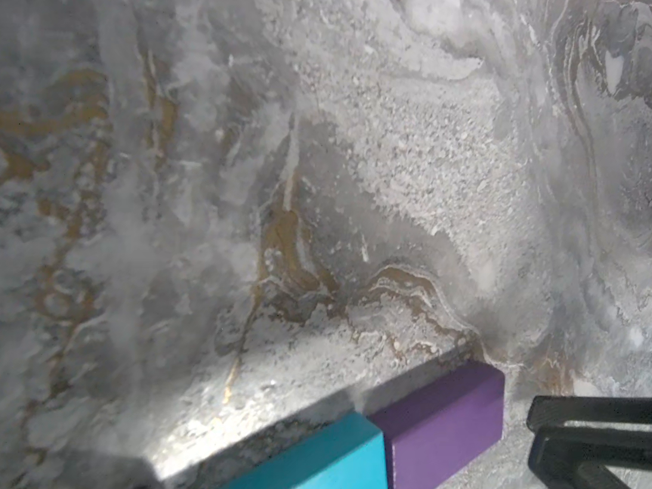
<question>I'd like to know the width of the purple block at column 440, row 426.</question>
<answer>3cm</answer>
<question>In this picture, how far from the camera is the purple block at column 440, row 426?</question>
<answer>14cm</answer>
